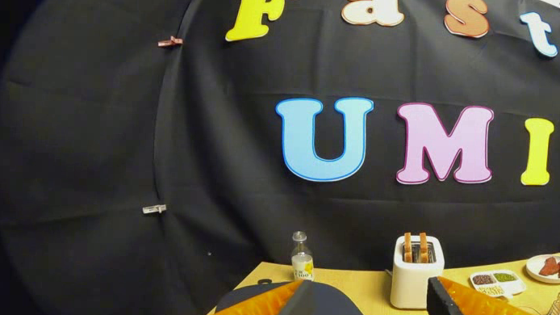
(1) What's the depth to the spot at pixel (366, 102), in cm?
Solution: It's 79.3 centimeters away.
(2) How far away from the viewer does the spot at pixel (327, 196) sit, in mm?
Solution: It's 821 millimeters away.
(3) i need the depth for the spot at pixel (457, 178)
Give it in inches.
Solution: It's 26.8 inches away.
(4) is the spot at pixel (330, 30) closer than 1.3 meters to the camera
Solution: yep
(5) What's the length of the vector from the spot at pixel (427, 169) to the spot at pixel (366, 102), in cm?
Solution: My estimate is 32.2 centimeters.
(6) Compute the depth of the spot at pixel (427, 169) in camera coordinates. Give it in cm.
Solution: That's 71.9 centimeters.
